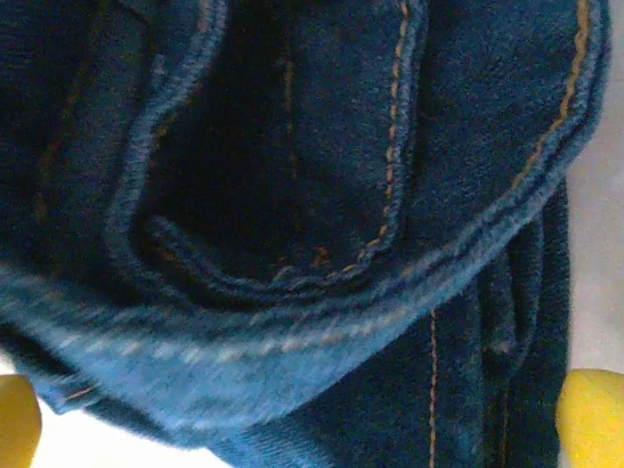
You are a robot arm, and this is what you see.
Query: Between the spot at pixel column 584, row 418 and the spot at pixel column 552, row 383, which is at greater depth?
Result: Of the spot at pixel column 584, row 418 and the spot at pixel column 552, row 383, the more distant from the viewpoint is the spot at pixel column 552, row 383.
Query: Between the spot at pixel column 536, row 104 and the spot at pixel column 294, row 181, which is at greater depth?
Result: Of the spot at pixel column 536, row 104 and the spot at pixel column 294, row 181, the more distant from the viewpoint is the spot at pixel column 294, row 181.
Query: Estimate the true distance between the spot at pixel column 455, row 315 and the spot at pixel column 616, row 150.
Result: The distance of the spot at pixel column 455, row 315 from the spot at pixel column 616, row 150 is about 4.6 cm.
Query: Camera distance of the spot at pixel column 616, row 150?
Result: The spot at pixel column 616, row 150 is at a depth of 10.2 cm.
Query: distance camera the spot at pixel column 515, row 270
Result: The distance from the camera to the spot at pixel column 515, row 270 comes out to 11.6 cm.
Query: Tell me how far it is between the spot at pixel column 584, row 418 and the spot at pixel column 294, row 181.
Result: Going straight from the spot at pixel column 584, row 418 to the spot at pixel column 294, row 181 covers 7.5 cm.
